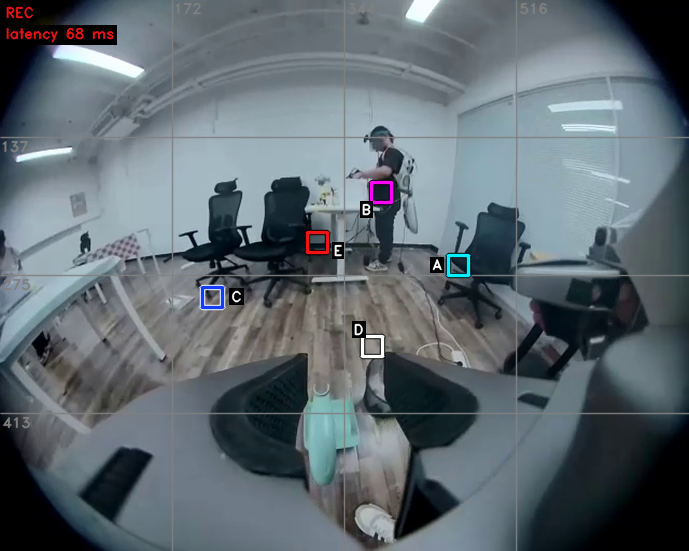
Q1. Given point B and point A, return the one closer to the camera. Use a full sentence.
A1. Between point B and point A, the one more in the foreground is point A.

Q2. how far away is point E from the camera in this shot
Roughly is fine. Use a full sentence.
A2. The picture puts point E at a depth of 2.7 metres.

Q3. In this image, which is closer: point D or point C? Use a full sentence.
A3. Looking at point D and point C, the camera sits closer to point D.

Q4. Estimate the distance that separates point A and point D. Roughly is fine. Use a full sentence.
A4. Taking depth into account, point A and point D are 1.0 metres apart.

